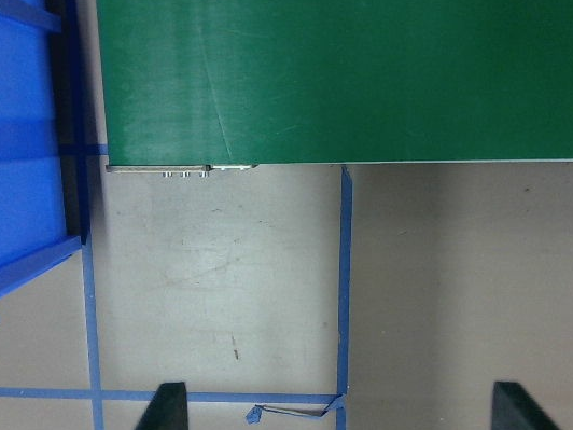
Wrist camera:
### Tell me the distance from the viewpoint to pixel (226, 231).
18.2 inches from the camera.

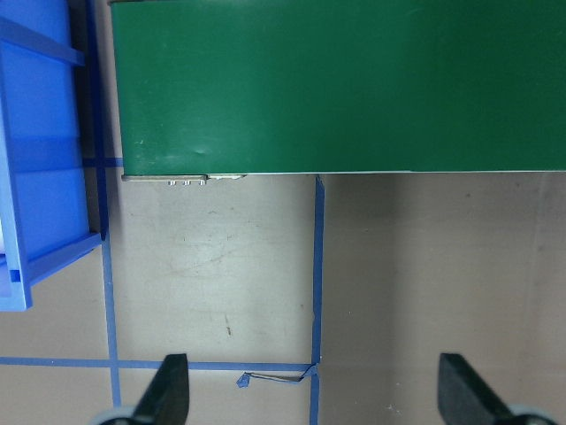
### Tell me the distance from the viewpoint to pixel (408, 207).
17.7 inches from the camera.

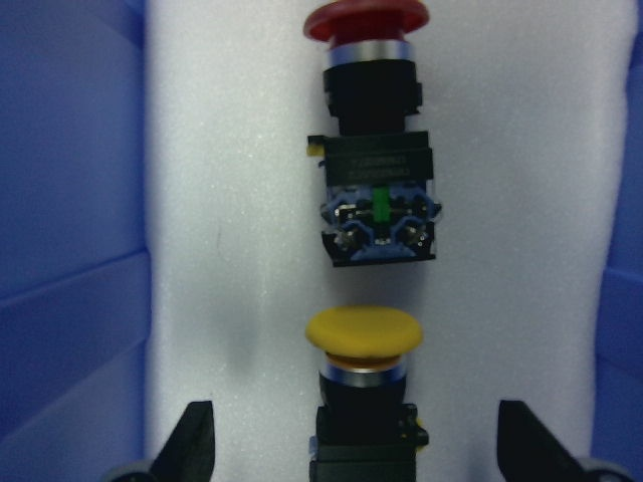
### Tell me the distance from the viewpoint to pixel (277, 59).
6.5 inches from the camera.

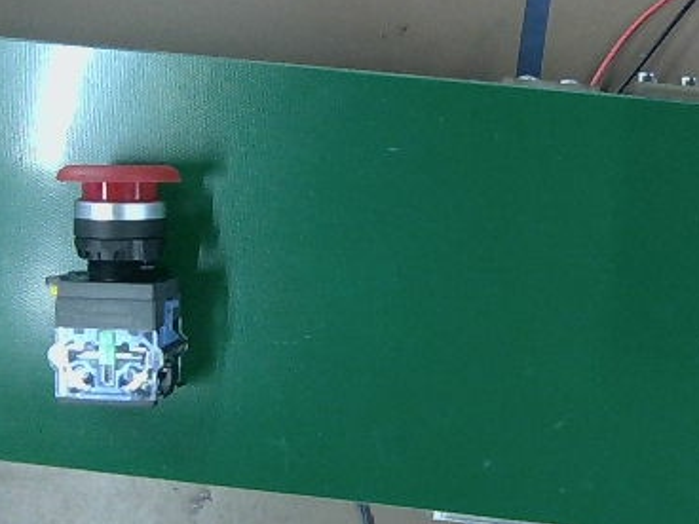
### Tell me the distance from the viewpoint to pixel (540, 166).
11.9 inches from the camera.

